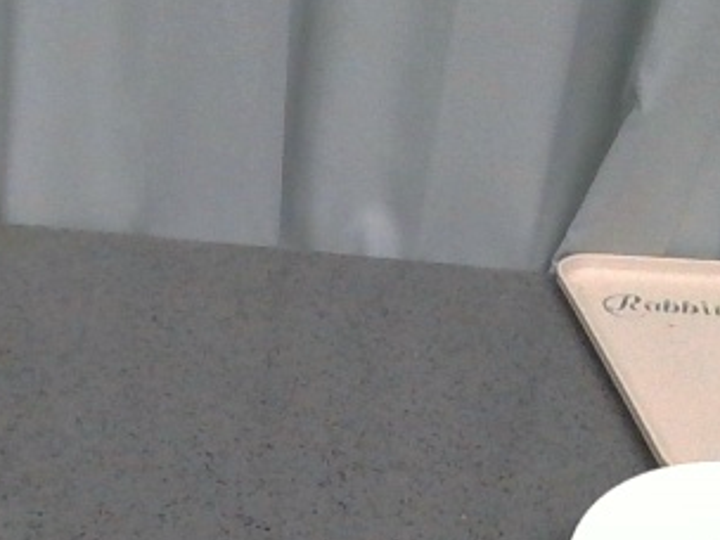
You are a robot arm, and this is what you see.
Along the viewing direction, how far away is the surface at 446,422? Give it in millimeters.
About 537 millimeters.

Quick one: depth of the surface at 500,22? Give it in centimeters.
About 63.7 centimeters from the camera.

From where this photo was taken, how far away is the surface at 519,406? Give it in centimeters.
The depth is 56.4 centimeters.

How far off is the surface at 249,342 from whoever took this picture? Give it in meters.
Somewhere near 0.592 meters.

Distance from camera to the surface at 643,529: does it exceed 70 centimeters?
No

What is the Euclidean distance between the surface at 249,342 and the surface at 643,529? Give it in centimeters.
Roughly 26.1 centimeters in a straight line.

